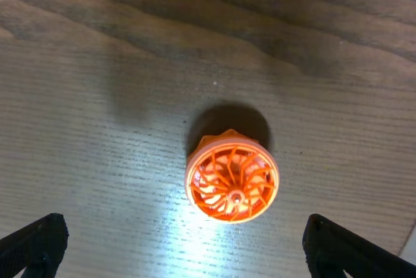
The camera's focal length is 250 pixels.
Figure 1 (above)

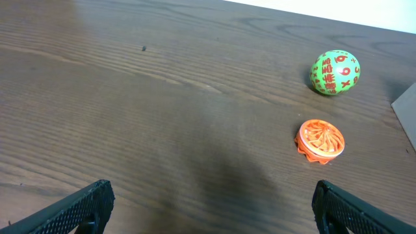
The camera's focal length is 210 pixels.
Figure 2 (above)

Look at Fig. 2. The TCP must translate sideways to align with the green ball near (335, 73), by 17.4 cm right.
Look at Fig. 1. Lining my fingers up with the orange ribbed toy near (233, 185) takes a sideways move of 2.8 cm right.
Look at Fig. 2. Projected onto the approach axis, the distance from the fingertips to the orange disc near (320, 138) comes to 13.9 cm.
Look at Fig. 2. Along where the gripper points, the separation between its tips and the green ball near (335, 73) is 21.8 cm.
